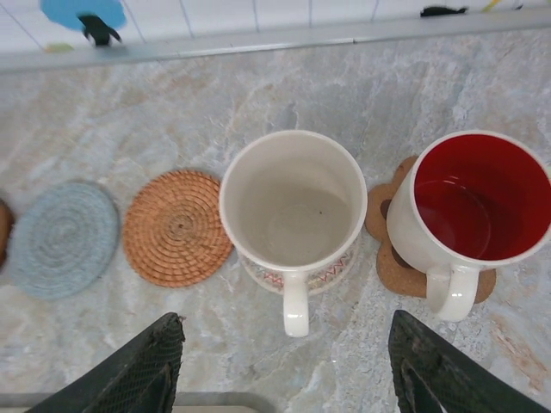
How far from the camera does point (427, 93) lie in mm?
320

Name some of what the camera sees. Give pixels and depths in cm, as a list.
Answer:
- patterned coaster (333,275): 26.8 cm
- white cup (293,202): 29.0 cm
- red-lined cup (478,202): 26.2 cm
- cork coaster (392,262): 26.9 cm

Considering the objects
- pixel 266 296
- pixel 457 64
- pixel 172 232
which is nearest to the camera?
pixel 266 296

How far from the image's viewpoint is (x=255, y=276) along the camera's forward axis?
0.905ft

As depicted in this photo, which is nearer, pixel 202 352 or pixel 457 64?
pixel 202 352

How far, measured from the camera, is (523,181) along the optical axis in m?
0.211

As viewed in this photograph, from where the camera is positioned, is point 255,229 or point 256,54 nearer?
point 255,229

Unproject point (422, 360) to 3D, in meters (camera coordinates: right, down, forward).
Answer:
(0.031, 0.034, 0.073)

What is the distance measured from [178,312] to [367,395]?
161 mm

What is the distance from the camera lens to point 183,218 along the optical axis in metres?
0.301

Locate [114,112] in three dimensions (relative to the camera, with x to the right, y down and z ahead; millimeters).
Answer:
(-172, -100, 352)

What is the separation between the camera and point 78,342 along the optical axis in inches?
11.08

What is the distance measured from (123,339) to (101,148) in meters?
0.188

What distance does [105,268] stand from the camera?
11.74 inches

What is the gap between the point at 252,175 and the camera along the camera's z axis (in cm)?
21.2

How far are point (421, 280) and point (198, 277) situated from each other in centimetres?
18.0

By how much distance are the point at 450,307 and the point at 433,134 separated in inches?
6.66

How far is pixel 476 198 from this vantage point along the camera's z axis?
0.261 meters
